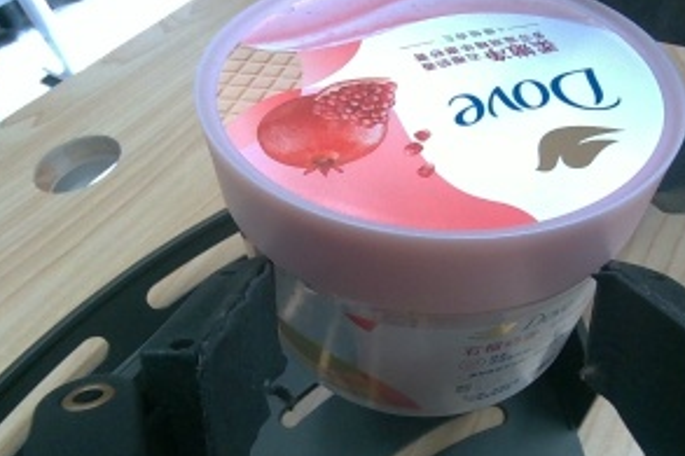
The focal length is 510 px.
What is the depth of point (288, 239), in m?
0.079
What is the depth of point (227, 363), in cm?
7.5
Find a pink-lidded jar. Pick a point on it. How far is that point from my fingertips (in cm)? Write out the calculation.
Where the fingertips would meet: pixel (431, 310), depth ≈ 11.4 cm
Pink-lidded jar: pixel (445, 129), depth ≈ 8.2 cm
Ahead = object depth - fingertip depth = 8.2 - 11.4 = -3.2 cm
Right of the fingertips ≈ 0.0 cm
Down from the fingertips ≈ -3.1 cm
Straight-line distance = √(ahead² + right² + down²) = √((-3.2)² + 0.0² + (-3.1)²) = 4.5 cm
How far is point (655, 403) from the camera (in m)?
0.072
